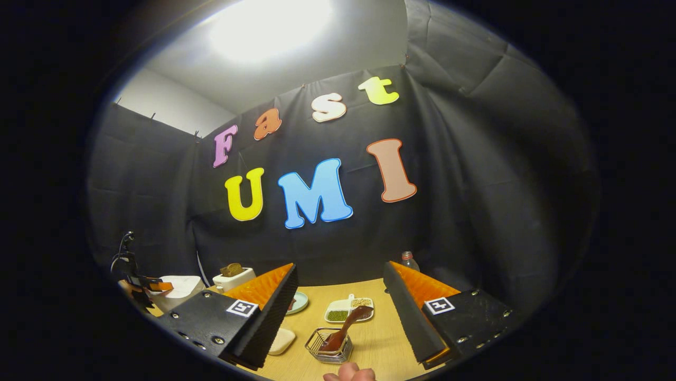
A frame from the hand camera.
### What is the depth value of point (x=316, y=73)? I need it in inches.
About 58.0 inches.

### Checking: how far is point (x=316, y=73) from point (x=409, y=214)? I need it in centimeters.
About 194.0 centimeters.

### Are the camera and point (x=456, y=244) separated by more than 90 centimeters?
Nope.

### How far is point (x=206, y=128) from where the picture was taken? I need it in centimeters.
About 148.1 centimeters.

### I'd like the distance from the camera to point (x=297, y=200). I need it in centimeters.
About 77.2 centimeters.

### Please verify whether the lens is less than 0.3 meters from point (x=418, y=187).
Nope.

